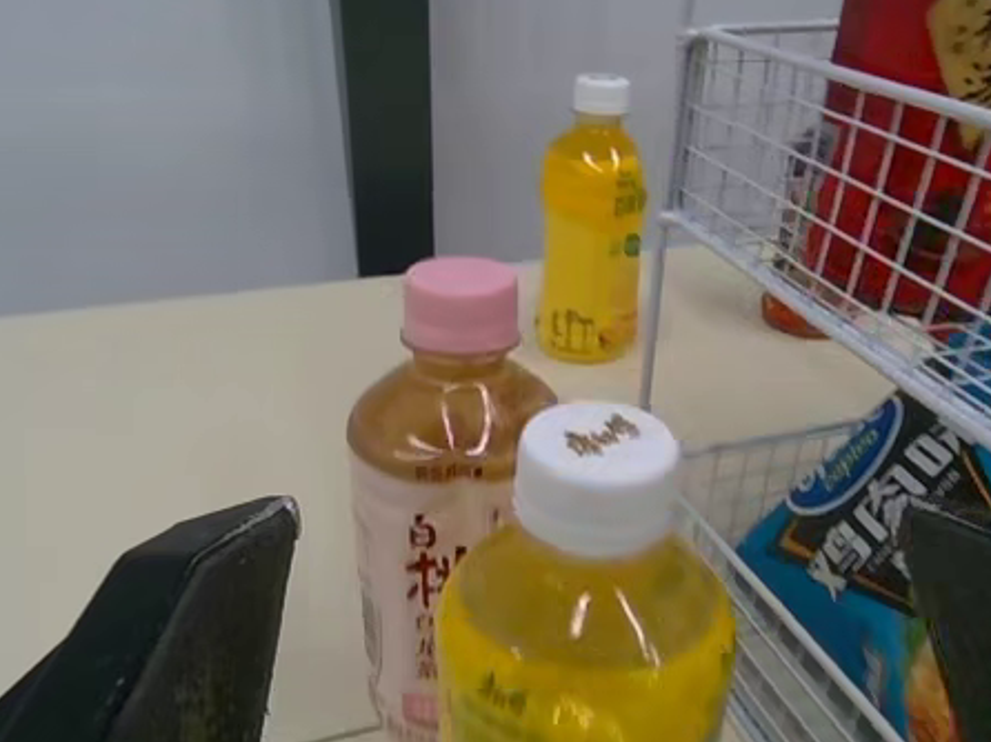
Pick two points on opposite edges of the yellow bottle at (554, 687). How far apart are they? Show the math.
Real size ≈ 5.7 cm
Endpoints: (438, 687), (727, 687)
Size in the image = 727 - 438 = 289 px
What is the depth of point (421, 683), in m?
0.26
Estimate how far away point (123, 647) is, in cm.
6.5
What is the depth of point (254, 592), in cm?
8.6
